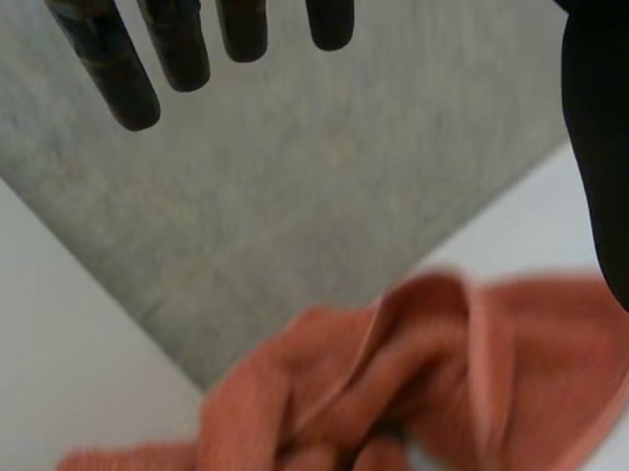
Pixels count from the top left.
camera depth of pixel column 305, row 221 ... 54.3cm.
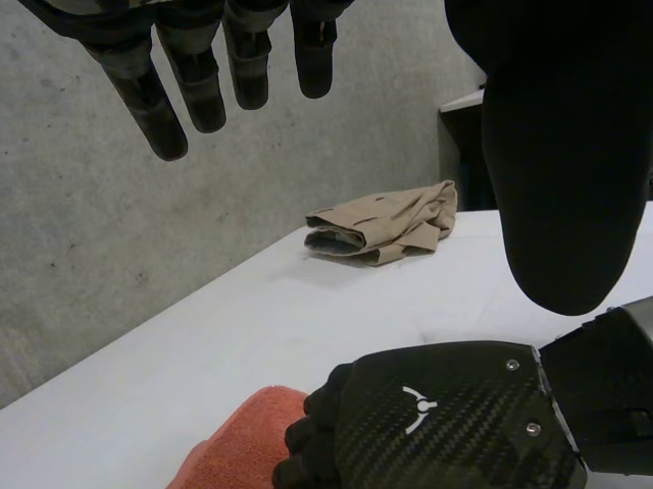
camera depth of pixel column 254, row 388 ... 42.2cm.
